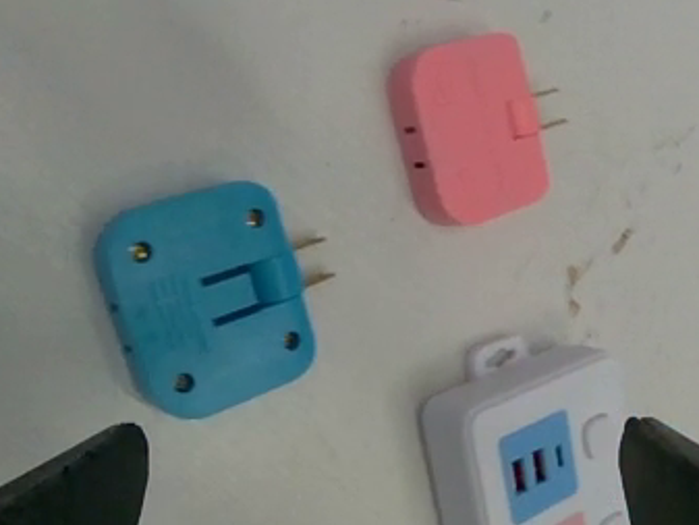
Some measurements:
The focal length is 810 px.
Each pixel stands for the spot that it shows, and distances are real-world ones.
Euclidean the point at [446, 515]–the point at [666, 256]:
16.2 cm.
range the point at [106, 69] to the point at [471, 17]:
13.9 cm.
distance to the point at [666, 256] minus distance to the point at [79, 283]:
12.4 cm.
